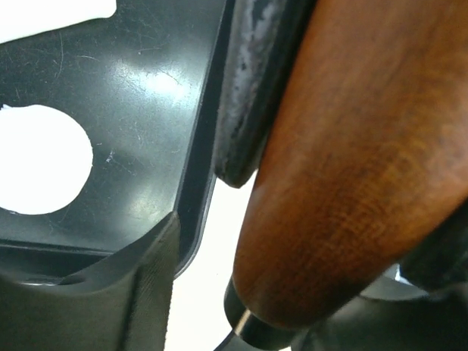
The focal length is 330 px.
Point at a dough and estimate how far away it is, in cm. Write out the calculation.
Location: (29, 154)
Edge pixels: (29, 106), (29, 214)
Size in the image = 214 - 106 = 108 px
Actual size ≈ 6.3 cm
Distance = focal length * actual size / size in the image = 330 * 6.3 / 108 = 19.2 cm
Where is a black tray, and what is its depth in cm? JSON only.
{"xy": [116, 70], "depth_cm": 21.3}
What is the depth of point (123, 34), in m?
0.214
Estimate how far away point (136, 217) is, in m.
0.228
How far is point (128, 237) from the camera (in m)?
0.226
